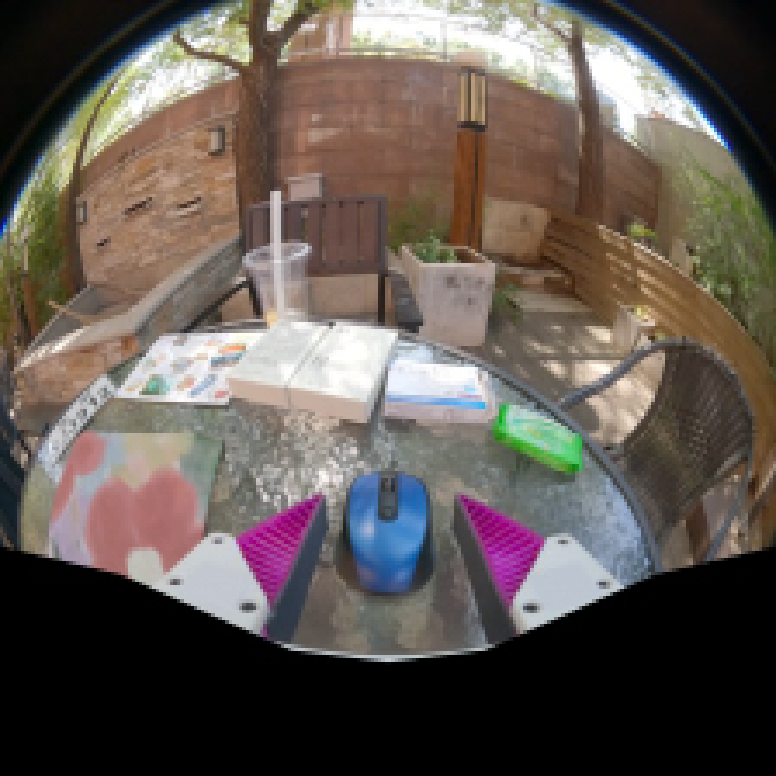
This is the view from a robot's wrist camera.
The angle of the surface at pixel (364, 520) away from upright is 76°.
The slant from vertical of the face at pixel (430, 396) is 89°.
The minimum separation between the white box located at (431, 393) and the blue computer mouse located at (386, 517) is 7.7 cm.
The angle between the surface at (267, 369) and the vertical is 89°.
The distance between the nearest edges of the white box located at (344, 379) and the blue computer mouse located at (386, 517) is 7.2 cm.
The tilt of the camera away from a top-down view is 48°.
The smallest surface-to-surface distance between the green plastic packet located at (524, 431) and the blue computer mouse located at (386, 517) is 9.2 cm.
